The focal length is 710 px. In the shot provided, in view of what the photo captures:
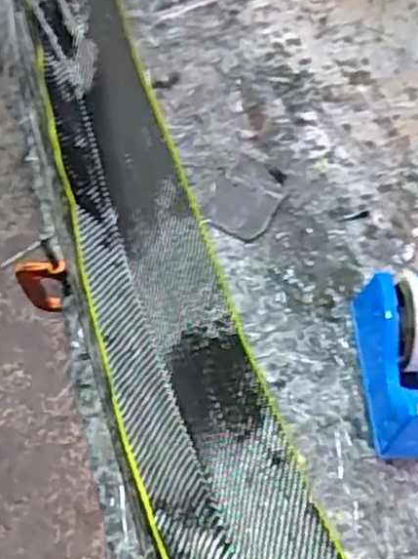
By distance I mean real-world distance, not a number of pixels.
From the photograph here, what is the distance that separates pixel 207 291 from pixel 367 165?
28.1cm

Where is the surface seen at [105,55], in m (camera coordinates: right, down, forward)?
(-0.121, -0.261, 0.840)

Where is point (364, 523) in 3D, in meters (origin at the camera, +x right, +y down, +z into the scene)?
(0.136, 0.214, 0.620)

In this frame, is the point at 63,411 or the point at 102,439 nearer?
the point at 102,439

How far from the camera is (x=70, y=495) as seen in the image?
143.0cm

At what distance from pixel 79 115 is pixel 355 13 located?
1.336ft

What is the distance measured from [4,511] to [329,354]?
3.234 feet

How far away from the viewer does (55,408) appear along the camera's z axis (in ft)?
5.005

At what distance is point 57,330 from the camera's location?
161.8 centimetres

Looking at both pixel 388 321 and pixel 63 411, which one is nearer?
pixel 388 321

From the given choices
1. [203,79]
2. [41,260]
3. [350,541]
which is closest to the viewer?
[350,541]

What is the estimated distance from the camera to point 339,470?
0.648m

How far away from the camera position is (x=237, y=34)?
3.236ft

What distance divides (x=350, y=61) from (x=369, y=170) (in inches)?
6.99

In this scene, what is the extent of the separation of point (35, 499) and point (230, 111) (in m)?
0.922

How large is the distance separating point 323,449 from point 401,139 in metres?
0.401

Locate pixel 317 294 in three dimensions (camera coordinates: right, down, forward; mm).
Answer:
(113, 16, 749)

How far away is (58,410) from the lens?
152.4cm

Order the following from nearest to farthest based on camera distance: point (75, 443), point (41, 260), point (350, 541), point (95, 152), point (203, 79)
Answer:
point (350, 541) < point (41, 260) < point (95, 152) < point (203, 79) < point (75, 443)

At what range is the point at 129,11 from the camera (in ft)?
3.336

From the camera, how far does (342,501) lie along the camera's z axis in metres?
0.632

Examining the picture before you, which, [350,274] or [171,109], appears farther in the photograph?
[171,109]

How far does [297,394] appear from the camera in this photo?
0.689m
